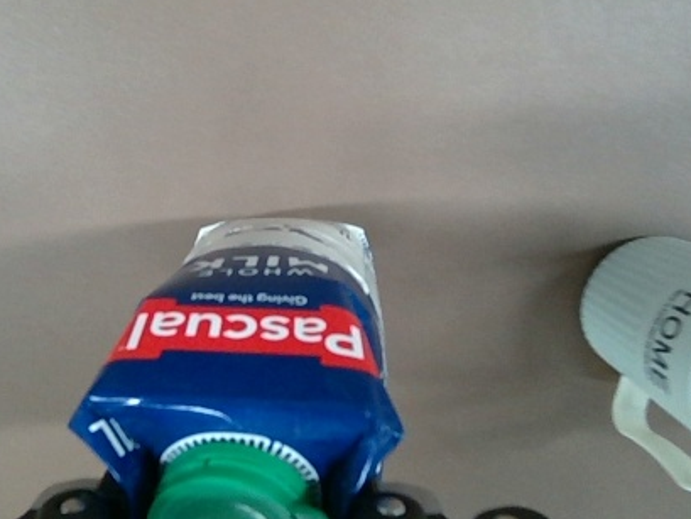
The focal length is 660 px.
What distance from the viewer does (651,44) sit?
338mm

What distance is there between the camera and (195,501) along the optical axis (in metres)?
0.12

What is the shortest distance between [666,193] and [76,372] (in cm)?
32.7

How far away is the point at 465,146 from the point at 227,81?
124 millimetres

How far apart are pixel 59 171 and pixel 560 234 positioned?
26.0cm

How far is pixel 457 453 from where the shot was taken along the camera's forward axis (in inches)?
14.96

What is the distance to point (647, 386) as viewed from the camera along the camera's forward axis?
32.1 centimetres

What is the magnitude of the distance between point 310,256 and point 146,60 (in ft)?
0.57

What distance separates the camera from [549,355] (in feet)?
1.22

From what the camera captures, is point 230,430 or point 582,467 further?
point 582,467

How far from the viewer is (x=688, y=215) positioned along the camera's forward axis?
364 millimetres

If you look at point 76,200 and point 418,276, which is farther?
point 418,276

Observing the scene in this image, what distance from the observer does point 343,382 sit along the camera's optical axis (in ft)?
0.42

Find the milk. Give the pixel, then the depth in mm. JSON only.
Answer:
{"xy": [249, 344], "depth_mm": 135}

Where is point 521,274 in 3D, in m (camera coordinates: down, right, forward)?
(0.008, 0.093, 0.359)

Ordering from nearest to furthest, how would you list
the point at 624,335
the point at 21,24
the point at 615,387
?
the point at 21,24
the point at 624,335
the point at 615,387

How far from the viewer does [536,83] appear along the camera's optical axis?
13.19 inches

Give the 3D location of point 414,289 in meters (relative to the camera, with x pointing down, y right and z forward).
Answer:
(0.016, 0.036, 0.353)
